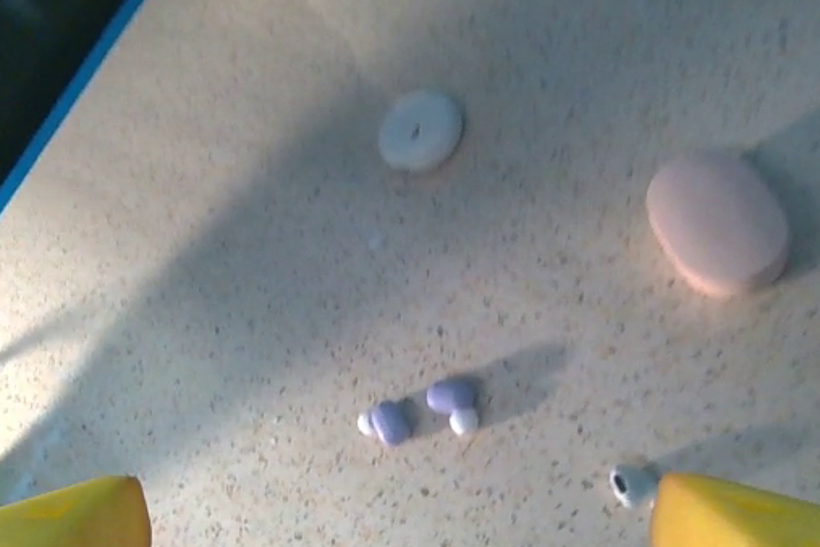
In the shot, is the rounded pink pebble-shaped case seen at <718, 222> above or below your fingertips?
Above
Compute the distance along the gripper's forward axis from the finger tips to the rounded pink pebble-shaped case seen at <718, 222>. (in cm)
15.0 cm
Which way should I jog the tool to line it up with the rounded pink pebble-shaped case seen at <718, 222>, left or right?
Right
